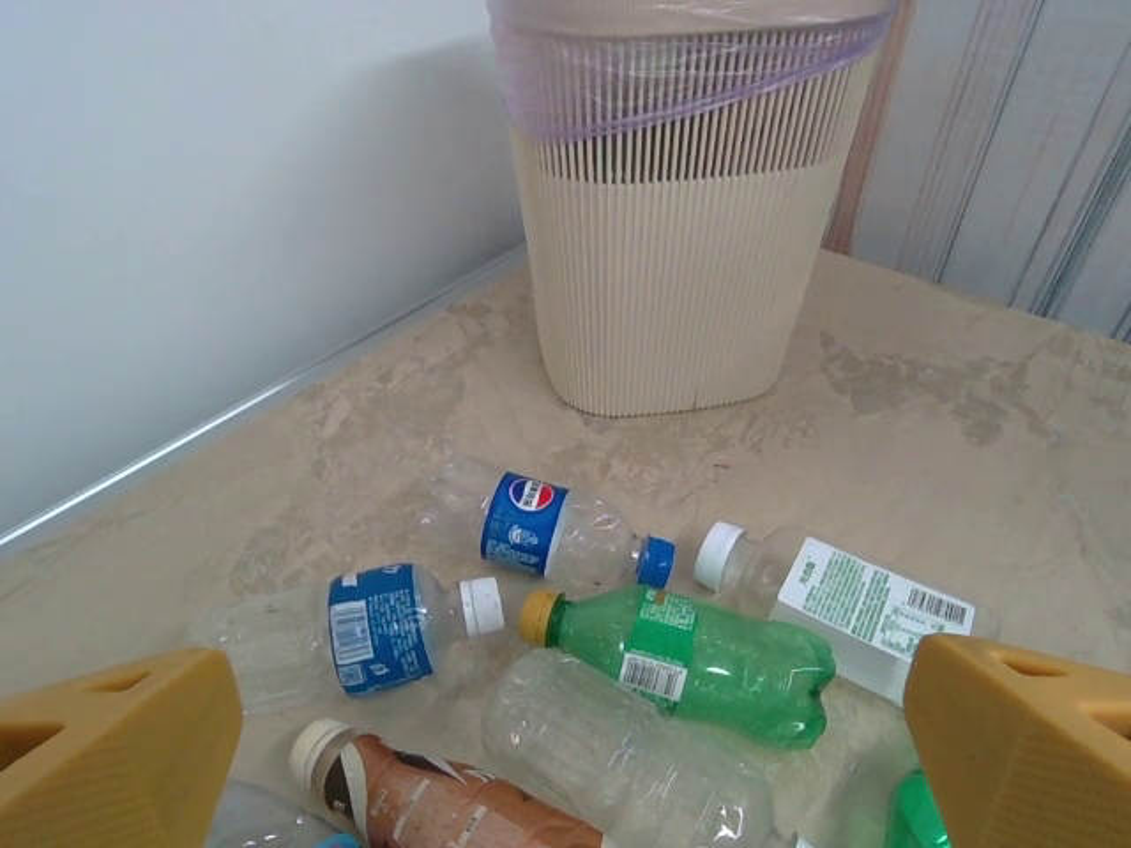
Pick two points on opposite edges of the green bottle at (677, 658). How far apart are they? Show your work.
Physical size ~ 15.5 cm
Edge pixels: (522, 617), (821, 696)
Apparent size = sqrt((821 - 522)**2 + (696 - 617)**2) = 309 px
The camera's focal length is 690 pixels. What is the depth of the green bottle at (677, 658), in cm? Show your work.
Distance = focal length * physical size / apparent size = 690 * 15.5 / 309 = 34.6 cm
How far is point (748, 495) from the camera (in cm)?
48.9
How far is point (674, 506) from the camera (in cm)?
48.4
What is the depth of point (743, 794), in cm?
29.1
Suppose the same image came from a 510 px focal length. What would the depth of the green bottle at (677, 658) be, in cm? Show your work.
Distance = focal length * physical size / apparent size = 510 * 15.5 / 309 = 25.6 cm
